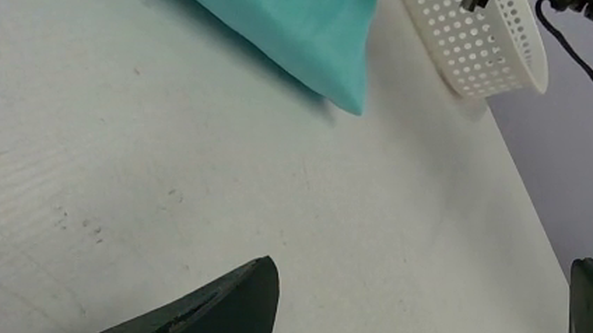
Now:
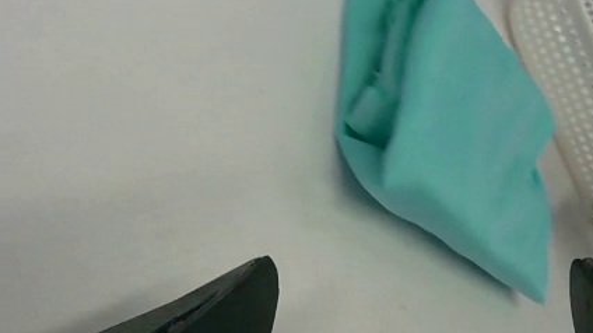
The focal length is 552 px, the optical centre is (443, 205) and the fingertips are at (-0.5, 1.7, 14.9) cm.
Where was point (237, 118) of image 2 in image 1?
out of view
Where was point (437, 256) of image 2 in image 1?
[195, 27]
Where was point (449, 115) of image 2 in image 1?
out of view
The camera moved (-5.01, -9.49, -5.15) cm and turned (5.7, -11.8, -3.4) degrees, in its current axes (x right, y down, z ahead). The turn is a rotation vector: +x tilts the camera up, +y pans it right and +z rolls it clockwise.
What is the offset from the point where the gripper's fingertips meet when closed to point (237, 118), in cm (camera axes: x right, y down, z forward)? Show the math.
Same point in image 1: out of view, so can't triangulate
Depth ≈ 24.2 cm
Right of the camera = (x − centre x) × depth / focal length = (237 − 443) × 24.2 / 552 = -9.0 cm
Down from the camera = (y − centre y) × depth / focal length = (118 − 205) × 24.2 / 552 = -3.8 cm
From the fingertips = (right, down, depth) − fingertips = (-9.0, -3.8, 24.2) − (-0.5, 1.7, 14.9) = (-8.5, -5.5, 9.3) cm
Between the fingers? no
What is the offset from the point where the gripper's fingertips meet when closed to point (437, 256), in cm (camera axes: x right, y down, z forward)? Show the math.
Same point in image 1: (195, 27)
Lens distortion: small
With the camera's turn undone = (195, 27) rotated by (-5.7, 11.8, 3.4) degrees = (334, 85)
Parallax in y = 85 − 256 = -171 px
Pixels from centre = 85 − 205 = -120 px
Depth = (focal length × move down − pixels from centre × move ahead) / parallax = (552 × (-9.49) − (-120) × (-5.15)) / (-171) = (-5238.48 − 618) / (-171) = -5856.48 / (-171) = 34.2 cm
Right of the camera = (x − centre x) × depth / focal length = (437 − 443) × 34.2 / 552 = -0.4 cm
Down from the camera = (y − centre y) × depth / focal length = (256 − 205) × 34.2 / 552 = 3.2 cm
From the fingertips = (right, down, depth) − fingertips = (-0.4, 3.2, 34.2) − (-0.5, 1.7, 14.9) = (0.1, 1.5, 19.3) cm
Between the fingers? no
